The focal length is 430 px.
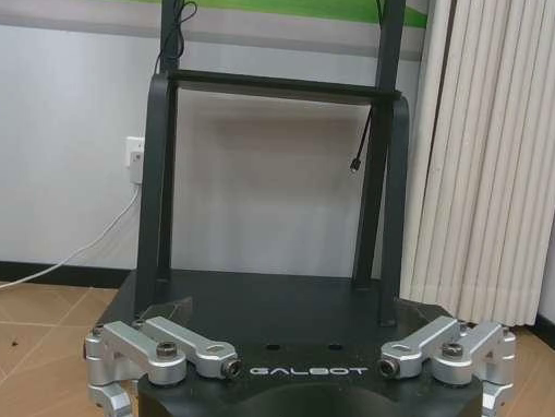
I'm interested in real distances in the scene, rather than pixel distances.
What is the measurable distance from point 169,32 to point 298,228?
60.3cm

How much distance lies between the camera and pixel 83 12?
3.505 feet

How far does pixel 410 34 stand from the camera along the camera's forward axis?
1.123m

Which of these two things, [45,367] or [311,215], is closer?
[45,367]

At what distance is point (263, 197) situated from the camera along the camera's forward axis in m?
1.190

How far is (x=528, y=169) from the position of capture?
1058mm

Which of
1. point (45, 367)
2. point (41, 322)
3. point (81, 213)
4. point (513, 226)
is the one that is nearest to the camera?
point (45, 367)

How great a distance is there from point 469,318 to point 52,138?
1.183 metres

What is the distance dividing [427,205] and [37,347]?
3.102 feet

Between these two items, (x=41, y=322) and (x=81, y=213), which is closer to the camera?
(x=41, y=322)

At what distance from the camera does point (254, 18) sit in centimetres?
109.6

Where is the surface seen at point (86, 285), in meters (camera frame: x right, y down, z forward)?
(-0.544, 0.220, 1.208)

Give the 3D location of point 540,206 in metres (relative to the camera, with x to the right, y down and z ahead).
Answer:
(0.662, -0.004, 1.078)

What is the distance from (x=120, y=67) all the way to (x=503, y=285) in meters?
1.144

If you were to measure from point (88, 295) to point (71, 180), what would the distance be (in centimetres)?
31.7

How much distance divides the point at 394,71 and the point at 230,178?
0.500 m

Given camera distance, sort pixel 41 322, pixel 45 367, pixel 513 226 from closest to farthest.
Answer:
pixel 45 367 < pixel 41 322 < pixel 513 226

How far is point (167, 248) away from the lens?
42.14 inches

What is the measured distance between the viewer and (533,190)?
1.068 metres

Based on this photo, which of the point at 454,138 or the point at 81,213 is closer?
the point at 454,138

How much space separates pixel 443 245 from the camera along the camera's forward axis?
3.533 ft

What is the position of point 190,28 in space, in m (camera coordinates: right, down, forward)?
(-0.224, -0.460, 1.091)

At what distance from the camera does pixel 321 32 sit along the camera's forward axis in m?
1.112
